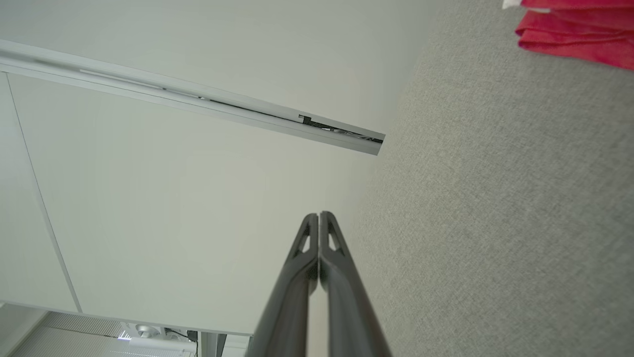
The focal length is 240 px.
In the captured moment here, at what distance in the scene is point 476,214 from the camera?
0.569ft

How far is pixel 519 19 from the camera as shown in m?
0.171

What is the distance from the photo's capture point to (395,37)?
58.3cm

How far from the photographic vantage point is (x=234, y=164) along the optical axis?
28.20 inches

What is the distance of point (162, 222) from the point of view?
2.602 ft

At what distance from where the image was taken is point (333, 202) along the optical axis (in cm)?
78.8

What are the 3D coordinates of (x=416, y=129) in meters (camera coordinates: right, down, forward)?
(0.117, -0.079, 0.284)

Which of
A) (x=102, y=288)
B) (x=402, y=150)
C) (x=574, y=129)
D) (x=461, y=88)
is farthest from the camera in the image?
(x=102, y=288)

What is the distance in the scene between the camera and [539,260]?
0.128 m

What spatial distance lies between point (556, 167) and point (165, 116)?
76.8cm

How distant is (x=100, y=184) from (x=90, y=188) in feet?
0.124

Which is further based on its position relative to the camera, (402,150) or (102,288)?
(102,288)

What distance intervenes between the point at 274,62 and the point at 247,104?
12.7 cm

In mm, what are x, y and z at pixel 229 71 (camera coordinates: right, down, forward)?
(-218, -315, 606)

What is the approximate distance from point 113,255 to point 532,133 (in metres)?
1.127

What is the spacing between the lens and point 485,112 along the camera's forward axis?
18.5 centimetres

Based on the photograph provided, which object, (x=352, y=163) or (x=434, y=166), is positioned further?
(x=352, y=163)

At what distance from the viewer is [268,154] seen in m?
0.709

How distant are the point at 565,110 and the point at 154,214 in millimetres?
929

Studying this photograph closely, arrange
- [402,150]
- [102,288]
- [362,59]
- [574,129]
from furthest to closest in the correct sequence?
[102,288] > [362,59] > [402,150] > [574,129]

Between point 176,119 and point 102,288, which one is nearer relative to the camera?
point 176,119

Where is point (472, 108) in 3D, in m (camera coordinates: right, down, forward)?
(0.130, -0.073, 0.200)

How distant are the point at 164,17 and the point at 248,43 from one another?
0.637 feet
